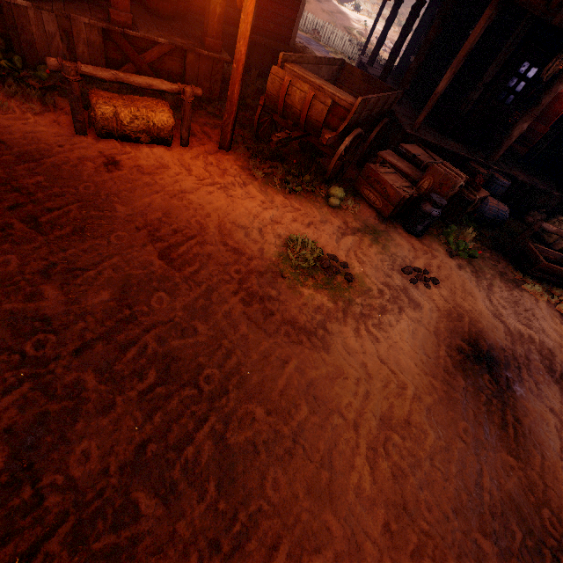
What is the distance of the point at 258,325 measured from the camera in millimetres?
3100

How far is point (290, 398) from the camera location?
2.68 metres

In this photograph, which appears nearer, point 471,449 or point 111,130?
point 471,449

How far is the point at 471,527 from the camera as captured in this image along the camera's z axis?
97.1 inches

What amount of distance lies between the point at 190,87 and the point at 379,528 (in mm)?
5854

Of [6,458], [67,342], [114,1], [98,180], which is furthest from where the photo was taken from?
[114,1]

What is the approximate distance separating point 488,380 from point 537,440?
75 cm

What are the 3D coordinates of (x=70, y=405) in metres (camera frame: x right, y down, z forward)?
(-1.58, 0.93, 2.12)

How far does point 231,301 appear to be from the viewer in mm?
3186

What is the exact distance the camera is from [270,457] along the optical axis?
232 cm

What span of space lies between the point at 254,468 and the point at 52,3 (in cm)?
738

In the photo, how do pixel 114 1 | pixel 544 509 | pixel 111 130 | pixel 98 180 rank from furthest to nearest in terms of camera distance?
pixel 114 1 → pixel 111 130 → pixel 98 180 → pixel 544 509

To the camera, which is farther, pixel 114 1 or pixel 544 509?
pixel 114 1

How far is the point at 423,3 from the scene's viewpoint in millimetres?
8508

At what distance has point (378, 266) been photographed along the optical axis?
455 cm

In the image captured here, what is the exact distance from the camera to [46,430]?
6.51ft

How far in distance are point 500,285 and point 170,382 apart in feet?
19.8

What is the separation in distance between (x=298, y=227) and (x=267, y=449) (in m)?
3.15

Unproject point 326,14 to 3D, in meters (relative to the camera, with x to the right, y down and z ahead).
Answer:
(3.63, -21.40, 22.56)

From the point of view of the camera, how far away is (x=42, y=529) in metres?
1.69

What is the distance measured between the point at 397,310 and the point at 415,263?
1.41 metres

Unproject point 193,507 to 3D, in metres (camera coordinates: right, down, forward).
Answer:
(-0.61, 1.58, 1.97)

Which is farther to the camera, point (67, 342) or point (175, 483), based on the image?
point (67, 342)
